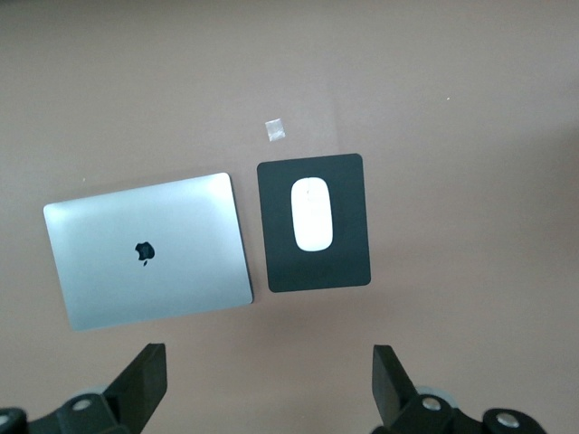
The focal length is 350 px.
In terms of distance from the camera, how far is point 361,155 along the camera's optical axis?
1.755 feet

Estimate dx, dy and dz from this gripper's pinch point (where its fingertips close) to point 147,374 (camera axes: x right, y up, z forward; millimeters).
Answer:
(-45, 4, -32)

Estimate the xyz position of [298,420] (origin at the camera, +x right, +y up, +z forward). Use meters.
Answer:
(0.011, -0.333, 0.580)

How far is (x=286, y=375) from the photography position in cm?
57.3

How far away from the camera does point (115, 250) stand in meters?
0.548

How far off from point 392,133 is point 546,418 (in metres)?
0.525

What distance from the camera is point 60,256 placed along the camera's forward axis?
0.552 m

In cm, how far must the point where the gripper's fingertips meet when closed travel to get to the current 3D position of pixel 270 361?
44.1

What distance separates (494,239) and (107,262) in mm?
608

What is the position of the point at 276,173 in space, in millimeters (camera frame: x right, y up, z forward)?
(-25, 74, 540)

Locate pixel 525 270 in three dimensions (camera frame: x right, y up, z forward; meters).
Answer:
(0.365, -0.078, 0.544)

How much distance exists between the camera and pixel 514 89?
0.519 meters

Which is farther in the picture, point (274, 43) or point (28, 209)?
point (28, 209)

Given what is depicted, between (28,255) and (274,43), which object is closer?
(274,43)

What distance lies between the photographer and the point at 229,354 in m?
0.572

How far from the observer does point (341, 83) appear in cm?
52.5

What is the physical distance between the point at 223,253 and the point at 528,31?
1.843 ft

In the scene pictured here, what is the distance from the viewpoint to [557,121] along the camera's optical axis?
521 millimetres

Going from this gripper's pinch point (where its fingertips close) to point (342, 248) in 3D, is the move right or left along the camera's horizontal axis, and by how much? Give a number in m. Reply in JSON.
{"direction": "right", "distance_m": 0.088}

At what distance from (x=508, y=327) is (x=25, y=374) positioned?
0.801 metres

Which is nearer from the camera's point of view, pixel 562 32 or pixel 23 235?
pixel 562 32

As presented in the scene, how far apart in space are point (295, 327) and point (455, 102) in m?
0.427

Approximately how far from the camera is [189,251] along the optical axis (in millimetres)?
544

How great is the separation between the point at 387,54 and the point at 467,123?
0.158 meters

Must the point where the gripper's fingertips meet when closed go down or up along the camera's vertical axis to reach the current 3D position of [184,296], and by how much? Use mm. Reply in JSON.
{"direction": "down", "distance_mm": 57}
